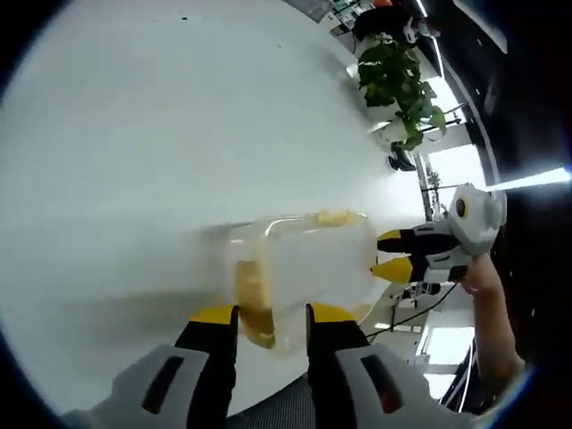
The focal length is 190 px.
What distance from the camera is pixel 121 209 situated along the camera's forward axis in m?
0.112

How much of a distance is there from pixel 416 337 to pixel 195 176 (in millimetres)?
3110

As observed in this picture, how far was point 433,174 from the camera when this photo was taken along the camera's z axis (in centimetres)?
301.9

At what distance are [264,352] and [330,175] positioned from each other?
0.278m

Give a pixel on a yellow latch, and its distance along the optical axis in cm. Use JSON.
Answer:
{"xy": [253, 308], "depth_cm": 10.7}

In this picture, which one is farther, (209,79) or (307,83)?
(307,83)

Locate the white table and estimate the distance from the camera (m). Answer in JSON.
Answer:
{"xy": [161, 133], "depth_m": 0.138}

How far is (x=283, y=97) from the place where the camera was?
255 mm

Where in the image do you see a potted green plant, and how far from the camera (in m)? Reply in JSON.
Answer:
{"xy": [398, 80], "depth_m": 0.348}

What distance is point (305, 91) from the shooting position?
298 millimetres

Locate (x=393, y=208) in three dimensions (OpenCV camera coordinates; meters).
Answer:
(0.366, -0.026, 0.537)

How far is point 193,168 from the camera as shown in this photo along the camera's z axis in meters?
0.159

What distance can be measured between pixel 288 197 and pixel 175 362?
0.682ft

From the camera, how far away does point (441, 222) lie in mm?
209

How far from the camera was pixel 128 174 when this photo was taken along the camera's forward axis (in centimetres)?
11.7

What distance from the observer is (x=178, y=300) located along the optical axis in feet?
0.439

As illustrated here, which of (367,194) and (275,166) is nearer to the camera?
(275,166)

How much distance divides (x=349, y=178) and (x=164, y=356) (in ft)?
1.227

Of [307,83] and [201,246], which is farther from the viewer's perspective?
[307,83]

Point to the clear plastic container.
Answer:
[304,260]

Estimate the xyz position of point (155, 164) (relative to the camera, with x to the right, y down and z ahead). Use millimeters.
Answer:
(-110, -46, 134)
